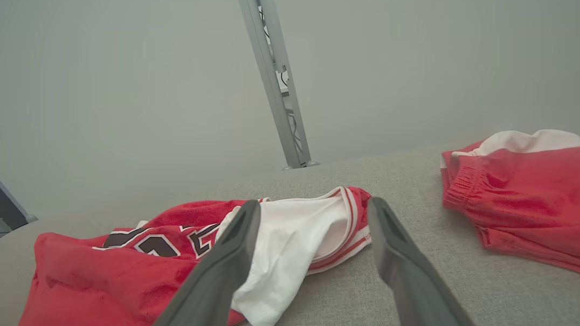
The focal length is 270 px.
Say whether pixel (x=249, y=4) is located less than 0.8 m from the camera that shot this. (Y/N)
Y

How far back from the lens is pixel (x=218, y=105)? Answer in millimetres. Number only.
693

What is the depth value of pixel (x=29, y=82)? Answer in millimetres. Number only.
707

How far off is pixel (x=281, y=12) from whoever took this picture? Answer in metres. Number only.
0.582

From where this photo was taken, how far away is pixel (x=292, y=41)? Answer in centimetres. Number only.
60.8

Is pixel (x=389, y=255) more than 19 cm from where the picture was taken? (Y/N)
N

